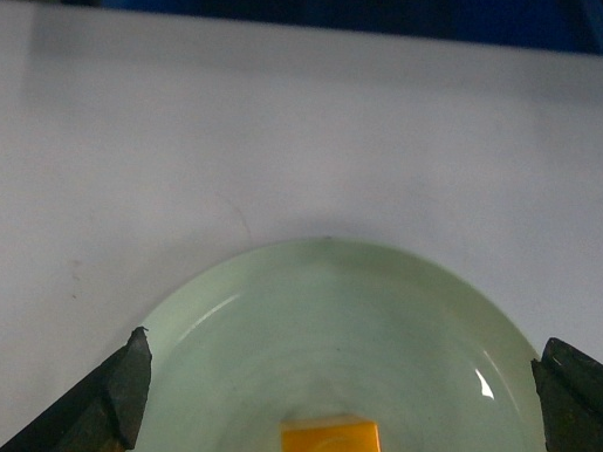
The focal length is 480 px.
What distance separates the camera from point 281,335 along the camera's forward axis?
0.182 metres

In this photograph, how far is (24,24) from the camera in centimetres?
22.9

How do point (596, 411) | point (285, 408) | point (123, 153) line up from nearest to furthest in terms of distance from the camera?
1. point (596, 411)
2. point (285, 408)
3. point (123, 153)

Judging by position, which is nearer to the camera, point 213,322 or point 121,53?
point 213,322

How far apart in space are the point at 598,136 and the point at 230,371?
205mm

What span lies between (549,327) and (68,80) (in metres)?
0.238

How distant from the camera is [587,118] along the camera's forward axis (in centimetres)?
23.6

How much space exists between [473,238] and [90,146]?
6.77 inches

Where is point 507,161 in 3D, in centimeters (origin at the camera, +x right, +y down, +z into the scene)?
(9.5, -3.0, 22.3)

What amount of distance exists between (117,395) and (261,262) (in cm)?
10.2

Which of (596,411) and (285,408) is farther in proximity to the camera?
(285,408)

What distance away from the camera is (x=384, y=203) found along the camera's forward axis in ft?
0.691

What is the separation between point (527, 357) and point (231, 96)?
16.7 centimetres

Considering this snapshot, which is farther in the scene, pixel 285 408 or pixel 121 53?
pixel 121 53

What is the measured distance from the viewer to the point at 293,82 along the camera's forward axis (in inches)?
8.96

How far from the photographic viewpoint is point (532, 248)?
20.9 centimetres

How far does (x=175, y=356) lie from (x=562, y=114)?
0.212 m

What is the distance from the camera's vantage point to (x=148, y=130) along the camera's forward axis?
0.214 metres

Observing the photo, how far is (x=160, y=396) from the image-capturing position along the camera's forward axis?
17.1 centimetres

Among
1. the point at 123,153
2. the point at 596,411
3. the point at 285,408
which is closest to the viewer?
the point at 596,411

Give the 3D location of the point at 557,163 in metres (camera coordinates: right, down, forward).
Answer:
(0.120, -0.029, 0.225)

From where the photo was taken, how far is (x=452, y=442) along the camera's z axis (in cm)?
17.5

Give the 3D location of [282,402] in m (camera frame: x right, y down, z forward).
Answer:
(-0.007, 0.067, 0.175)
